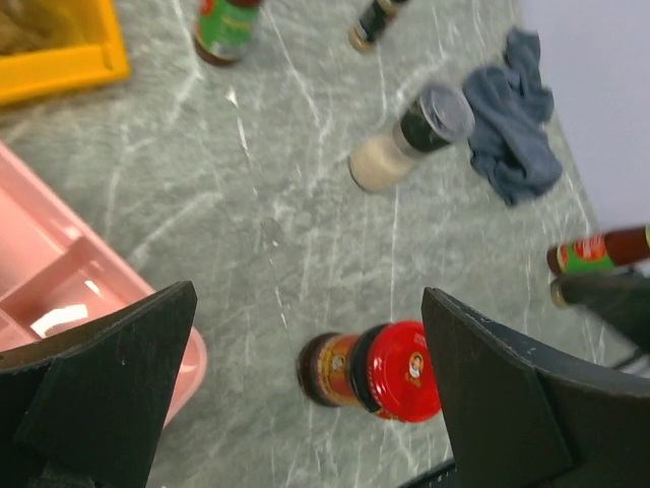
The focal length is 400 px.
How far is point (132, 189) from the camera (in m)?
0.341
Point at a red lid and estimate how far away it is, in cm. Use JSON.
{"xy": [400, 371], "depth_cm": 25.6}
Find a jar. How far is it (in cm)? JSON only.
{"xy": [378, 371], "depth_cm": 25.1}
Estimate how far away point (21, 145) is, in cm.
31.1
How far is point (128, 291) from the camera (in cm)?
27.7
